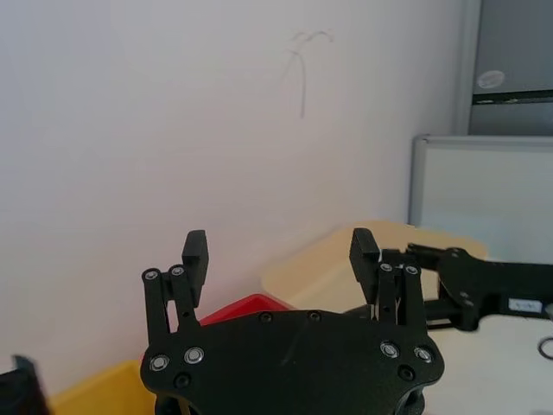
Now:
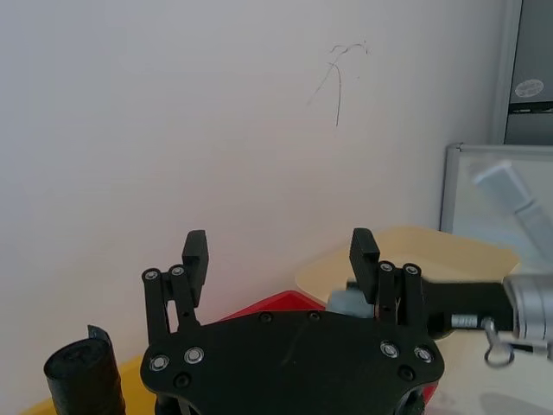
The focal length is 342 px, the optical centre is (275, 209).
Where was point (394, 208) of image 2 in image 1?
[364, 202]
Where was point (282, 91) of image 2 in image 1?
[240, 80]
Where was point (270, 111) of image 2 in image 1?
[229, 103]
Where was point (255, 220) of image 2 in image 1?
[216, 221]
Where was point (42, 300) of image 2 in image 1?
out of view
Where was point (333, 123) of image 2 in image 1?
[297, 115]
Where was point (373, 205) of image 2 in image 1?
[343, 200]
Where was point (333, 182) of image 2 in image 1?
[300, 178]
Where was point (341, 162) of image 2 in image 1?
[308, 157]
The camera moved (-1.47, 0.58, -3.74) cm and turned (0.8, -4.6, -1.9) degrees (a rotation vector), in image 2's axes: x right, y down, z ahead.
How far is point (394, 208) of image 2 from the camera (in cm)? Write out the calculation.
In image 1: (364, 202)
Lens distortion: small
With the camera's turn undone = (364, 202) rotated by (-0.8, 4.6, 1.9) degrees = (394, 210)
Disparity in y = 210 − 208 = 2 px, too small to triangulate
Depth ≈ 83.2 cm
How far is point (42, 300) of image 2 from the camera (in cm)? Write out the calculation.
In image 1: out of view, so can't triangulate
Depth ≈ 35.8 cm
